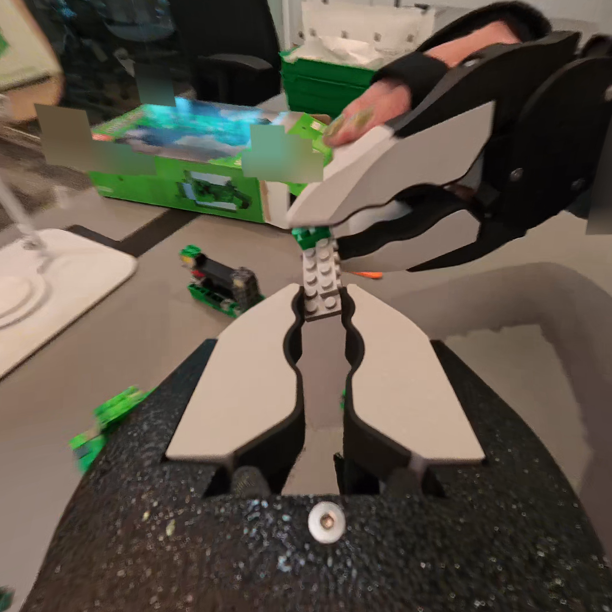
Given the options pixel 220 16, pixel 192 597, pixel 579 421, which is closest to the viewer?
pixel 192 597

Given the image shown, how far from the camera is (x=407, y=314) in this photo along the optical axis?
330 millimetres

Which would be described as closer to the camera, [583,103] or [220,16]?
[583,103]

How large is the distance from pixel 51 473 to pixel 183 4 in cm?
130.9

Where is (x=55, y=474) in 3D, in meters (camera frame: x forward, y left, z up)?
(0.235, 0.184, -0.125)

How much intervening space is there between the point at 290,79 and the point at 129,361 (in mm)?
567

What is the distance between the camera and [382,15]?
510mm

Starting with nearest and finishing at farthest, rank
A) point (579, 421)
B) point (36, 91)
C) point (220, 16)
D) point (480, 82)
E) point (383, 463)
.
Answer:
point (383, 463) → point (480, 82) → point (579, 421) → point (36, 91) → point (220, 16)

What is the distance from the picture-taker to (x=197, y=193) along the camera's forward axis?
42.8cm

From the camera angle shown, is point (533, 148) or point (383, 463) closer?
point (383, 463)

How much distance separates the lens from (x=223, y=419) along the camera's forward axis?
71mm

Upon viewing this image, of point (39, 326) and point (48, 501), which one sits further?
point (39, 326)

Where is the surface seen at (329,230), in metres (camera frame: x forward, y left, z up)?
(0.141, -0.011, 0.034)

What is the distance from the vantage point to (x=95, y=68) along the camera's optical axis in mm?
2613

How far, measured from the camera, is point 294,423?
70 mm

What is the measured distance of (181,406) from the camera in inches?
2.94

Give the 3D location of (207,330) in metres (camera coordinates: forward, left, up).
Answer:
(0.320, 0.100, -0.026)

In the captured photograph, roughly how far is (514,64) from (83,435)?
1.005 feet

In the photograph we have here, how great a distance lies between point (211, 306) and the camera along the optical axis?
34.0 cm

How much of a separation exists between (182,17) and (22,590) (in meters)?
1.35

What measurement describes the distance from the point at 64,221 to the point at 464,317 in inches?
21.09

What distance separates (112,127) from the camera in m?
0.46

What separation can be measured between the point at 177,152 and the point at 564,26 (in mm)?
4006
